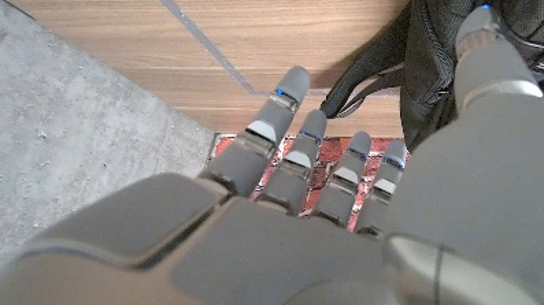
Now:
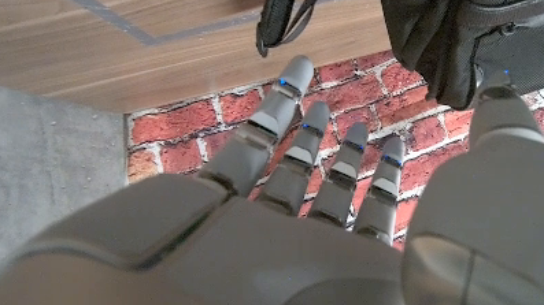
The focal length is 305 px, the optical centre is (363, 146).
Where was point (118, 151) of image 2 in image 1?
[202, 158]
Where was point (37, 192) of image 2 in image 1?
[147, 170]
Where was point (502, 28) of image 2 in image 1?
hidden
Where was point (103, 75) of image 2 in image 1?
[214, 105]
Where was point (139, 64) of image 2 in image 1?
[239, 104]
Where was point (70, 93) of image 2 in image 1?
[190, 110]
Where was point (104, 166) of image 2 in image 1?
[191, 166]
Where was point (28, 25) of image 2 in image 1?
[189, 68]
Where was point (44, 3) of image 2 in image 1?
[203, 60]
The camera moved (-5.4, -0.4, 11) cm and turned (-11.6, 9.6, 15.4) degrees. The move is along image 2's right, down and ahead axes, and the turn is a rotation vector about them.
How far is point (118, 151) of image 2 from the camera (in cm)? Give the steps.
In image 1: (202, 158)
Lens distortion: small
Corrected for the turn = (202, 158) rotated by (11.6, -9.6, -15.4) degrees = (132, 149)
Disparity in x = 132 − 118 = 14 px
Pixels from centre = 132 − 363 = -231 px
Depth = (focal length × move right − pixels from centre × move ahead) ÷ disparity = (305 × (-5.4) − (-231) × 11) ÷ 14 = (-1647 − (-2541)) ÷ 14 = 894 ÷ 14 = 63.9 cm
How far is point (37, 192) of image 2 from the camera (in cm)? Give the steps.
In image 1: (147, 170)
Lens distortion: small
Corrected for the turn = (147, 170) rotated by (11.6, -9.6, -15.4) degrees = (72, 179)
Disparity in x = 72 − 37 = 35 px
Pixels from centre = 72 − 363 = -291 px
Depth = (focal length × move right − pixels from centre × move ahead) ÷ disparity = (305 × (-5.4) − (-291) × 11) ÷ 35 = (-1647 − (-3201)) ÷ 35 = 1554 ÷ 35 = 44.4 cm
